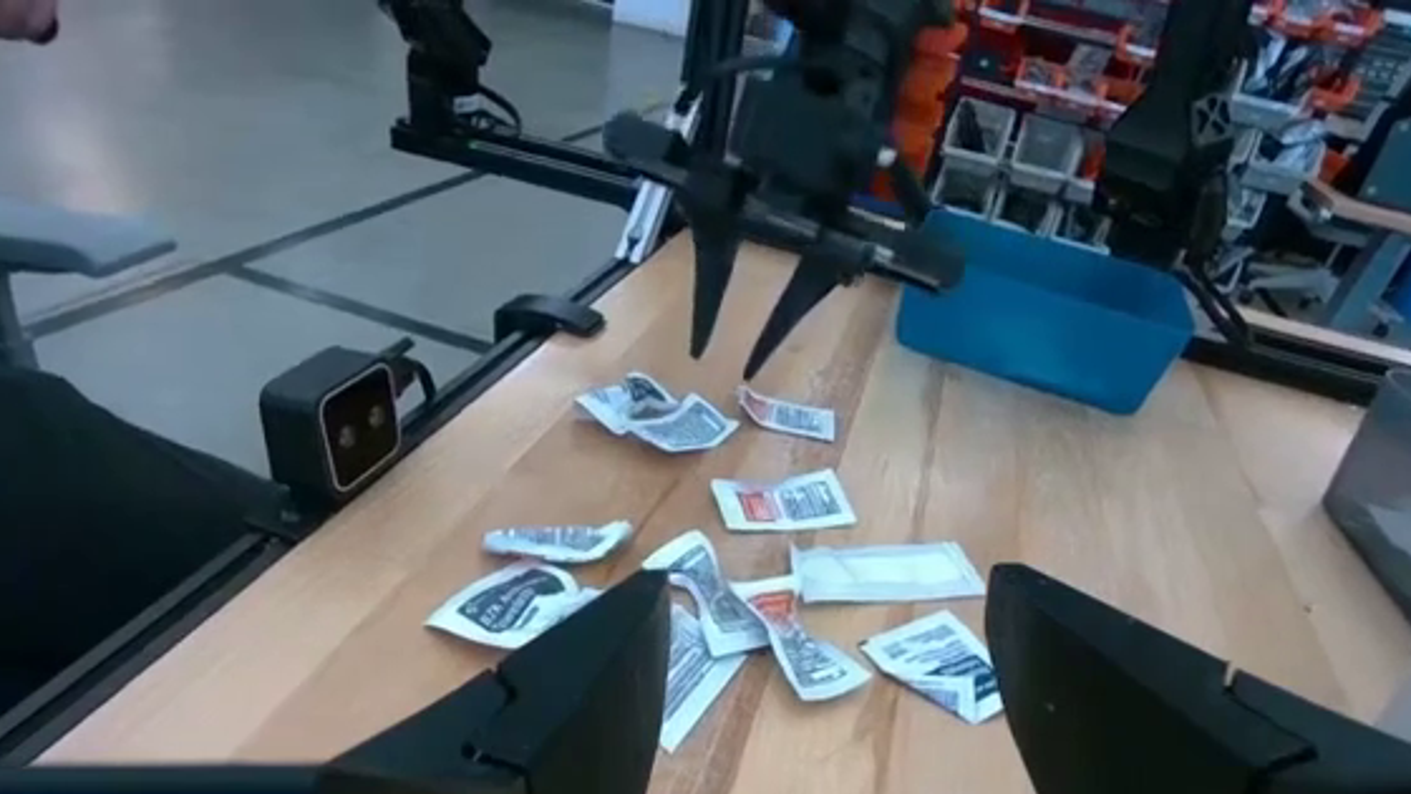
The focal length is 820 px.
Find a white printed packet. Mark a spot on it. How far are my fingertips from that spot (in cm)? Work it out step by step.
Where the fingertips would meet: pixel (831, 592), depth: about 10.9 cm
White printed packet: pixel (550, 543), depth: about 32.5 cm
Ahead = object depth - fingertip depth = 32.5 - 10.9 = 21.6 cm
Right of the fingertips: about -9.0 cm
Down from the fingertips: about 1.7 cm
Straight-line distance = sqrt(ahead^2 + right^2 + down^2) = sqrt(21.6^2 + (-9.0)^2 + 1.7^2) = 23.5 cm
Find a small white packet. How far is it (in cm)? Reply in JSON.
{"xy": [797, 505], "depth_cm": 38.5}
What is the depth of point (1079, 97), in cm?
197.6
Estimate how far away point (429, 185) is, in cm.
281.1
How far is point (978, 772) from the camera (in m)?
0.277
